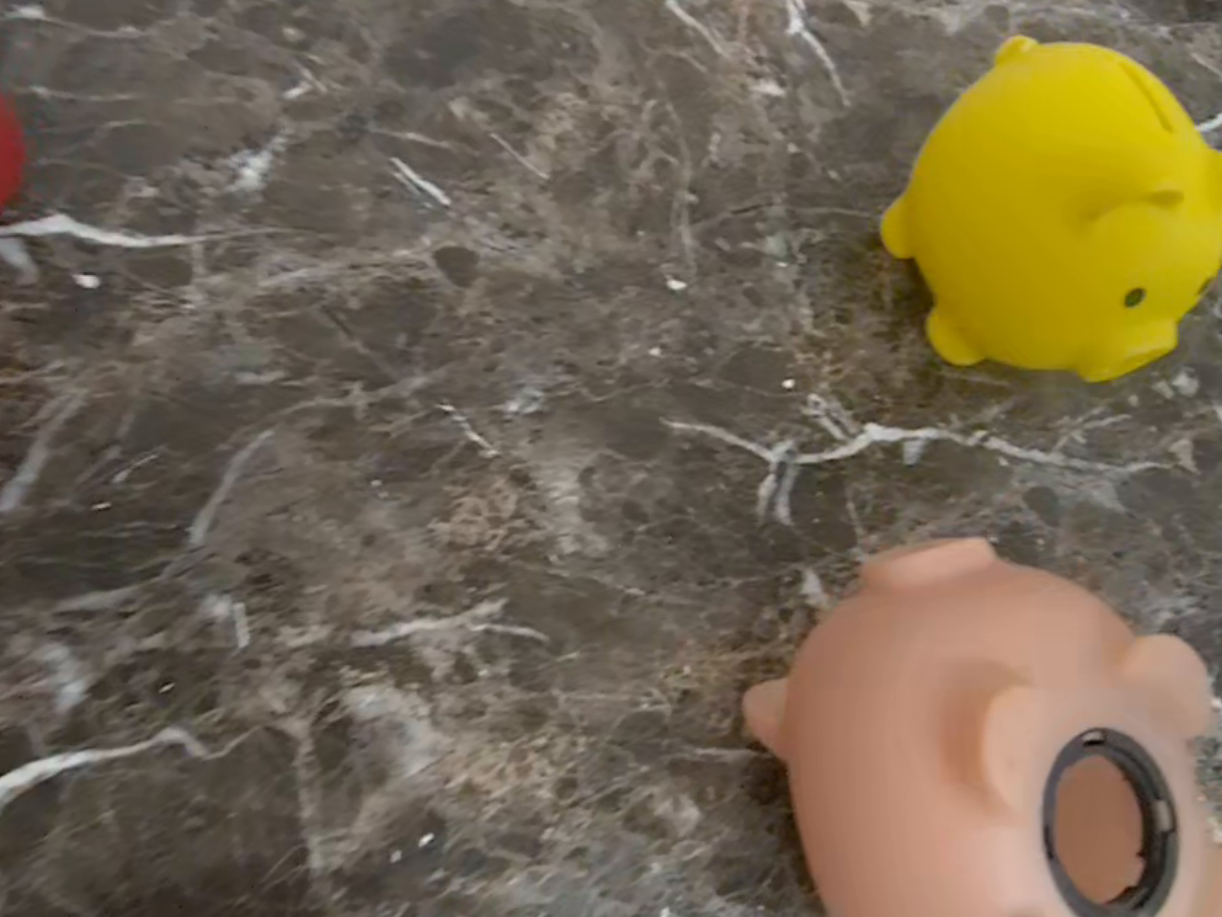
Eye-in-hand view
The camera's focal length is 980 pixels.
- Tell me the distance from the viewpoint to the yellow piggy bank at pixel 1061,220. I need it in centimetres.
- approx. 33.6 cm
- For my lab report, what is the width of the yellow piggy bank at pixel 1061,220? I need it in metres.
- approx. 0.111 m
